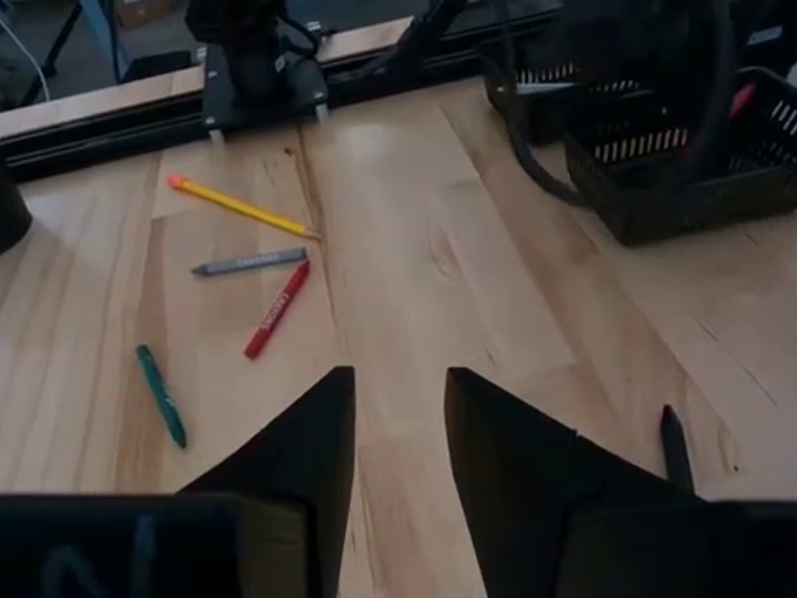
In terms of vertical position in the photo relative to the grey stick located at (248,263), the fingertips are further down.
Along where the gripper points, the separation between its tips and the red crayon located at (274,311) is 24.3 centimeters.
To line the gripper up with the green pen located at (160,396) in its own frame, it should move 13.4 centimeters to the left and 11.0 centimeters down.
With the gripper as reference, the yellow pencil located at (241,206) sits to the left.
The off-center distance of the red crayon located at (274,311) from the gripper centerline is 6.9 centimeters to the left.
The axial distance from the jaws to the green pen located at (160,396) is 19.3 centimeters.
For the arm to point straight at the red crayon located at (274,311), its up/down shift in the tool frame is 7.3 centimeters down.
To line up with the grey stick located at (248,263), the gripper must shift left.
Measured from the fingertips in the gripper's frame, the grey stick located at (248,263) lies 9.6 centimeters to the left, 5.4 centimeters down and 29.3 centimeters forward.
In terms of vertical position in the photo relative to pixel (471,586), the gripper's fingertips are further up.
